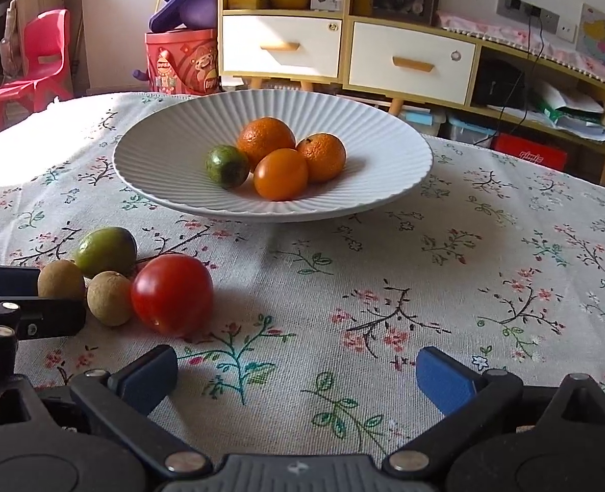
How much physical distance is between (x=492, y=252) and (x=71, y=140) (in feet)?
1.281

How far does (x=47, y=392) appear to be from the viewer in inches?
2.83

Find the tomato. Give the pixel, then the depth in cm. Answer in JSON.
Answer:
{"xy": [172, 293], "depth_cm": 14.7}

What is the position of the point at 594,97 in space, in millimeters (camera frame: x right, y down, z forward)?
(1016, -530, 957)

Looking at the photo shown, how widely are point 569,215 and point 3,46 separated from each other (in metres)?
1.808

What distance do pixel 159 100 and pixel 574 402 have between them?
44.4cm

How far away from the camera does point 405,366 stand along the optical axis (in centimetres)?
15.3

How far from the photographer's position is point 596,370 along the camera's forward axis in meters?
0.149

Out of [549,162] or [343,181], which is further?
[549,162]

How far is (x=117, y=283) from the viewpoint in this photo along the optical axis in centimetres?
15.6

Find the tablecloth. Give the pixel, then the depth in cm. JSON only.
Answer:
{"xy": [452, 273], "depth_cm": 20.7}

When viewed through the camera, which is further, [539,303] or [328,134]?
[328,134]

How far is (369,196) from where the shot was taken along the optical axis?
196mm

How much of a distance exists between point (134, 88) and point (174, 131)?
145.5 cm

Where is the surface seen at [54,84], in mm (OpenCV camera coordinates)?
(-863, -576, 1035)

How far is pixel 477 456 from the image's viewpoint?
5.2 centimetres

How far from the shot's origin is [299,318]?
0.169 meters

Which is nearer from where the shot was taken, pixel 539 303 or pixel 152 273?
pixel 152 273

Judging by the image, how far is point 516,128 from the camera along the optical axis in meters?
1.074

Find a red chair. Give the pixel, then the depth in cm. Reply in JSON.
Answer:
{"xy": [34, 64], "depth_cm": 110.3}
